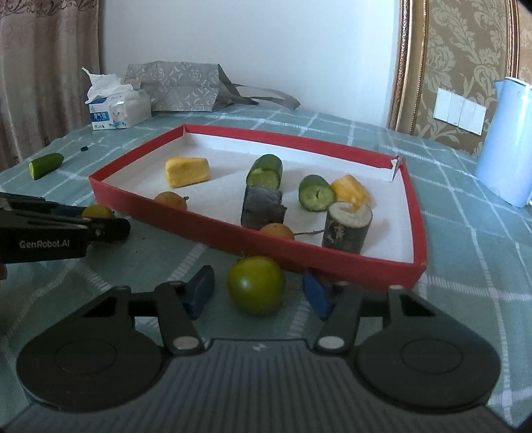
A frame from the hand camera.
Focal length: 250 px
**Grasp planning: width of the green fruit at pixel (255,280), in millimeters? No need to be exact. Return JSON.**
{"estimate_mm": 33}

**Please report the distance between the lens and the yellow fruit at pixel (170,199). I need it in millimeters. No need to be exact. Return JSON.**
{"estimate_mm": 198}

